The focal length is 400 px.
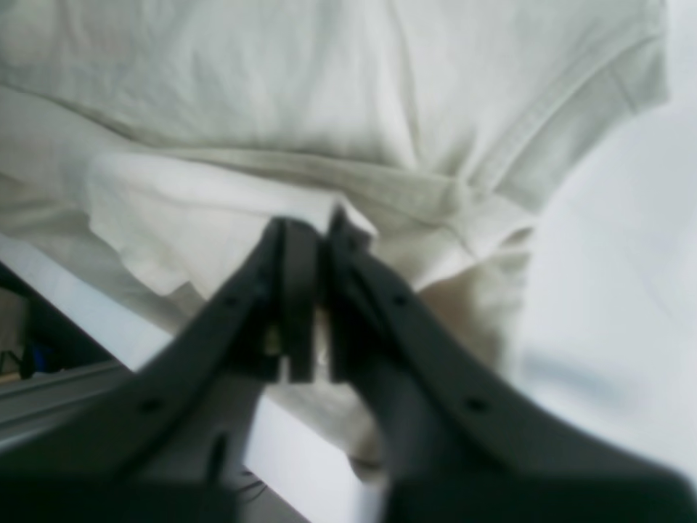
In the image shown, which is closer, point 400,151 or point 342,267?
point 342,267

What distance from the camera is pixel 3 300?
0.845 meters

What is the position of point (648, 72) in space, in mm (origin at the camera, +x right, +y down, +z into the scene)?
(104, -66, 146)

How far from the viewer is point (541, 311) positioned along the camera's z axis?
161 mm

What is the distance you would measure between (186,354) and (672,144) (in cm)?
16.7

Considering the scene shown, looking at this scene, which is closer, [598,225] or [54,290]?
[598,225]

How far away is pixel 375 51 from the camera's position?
176mm

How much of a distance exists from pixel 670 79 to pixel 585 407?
119mm

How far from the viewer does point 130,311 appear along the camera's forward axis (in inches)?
10.41

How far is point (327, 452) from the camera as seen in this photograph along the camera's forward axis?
0.654 feet

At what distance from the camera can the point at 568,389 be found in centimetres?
15.7

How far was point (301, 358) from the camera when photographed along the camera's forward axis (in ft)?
0.309

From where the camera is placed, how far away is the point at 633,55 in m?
0.148

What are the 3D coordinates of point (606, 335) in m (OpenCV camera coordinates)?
(0.094, 0.027, 0.153)

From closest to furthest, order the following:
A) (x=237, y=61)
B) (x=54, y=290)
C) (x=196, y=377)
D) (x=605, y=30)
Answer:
1. (x=196, y=377)
2. (x=605, y=30)
3. (x=237, y=61)
4. (x=54, y=290)

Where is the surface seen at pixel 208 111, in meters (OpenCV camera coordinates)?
(-0.080, -0.086, 0.222)

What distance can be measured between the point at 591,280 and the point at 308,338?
117 millimetres

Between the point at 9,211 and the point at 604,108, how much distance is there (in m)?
0.414

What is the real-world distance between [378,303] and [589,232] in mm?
110

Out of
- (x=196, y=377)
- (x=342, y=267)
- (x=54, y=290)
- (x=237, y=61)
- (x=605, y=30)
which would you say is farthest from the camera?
(x=54, y=290)

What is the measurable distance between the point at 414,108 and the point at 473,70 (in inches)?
1.03

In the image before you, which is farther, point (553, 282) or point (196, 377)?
point (553, 282)

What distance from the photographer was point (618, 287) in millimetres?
151
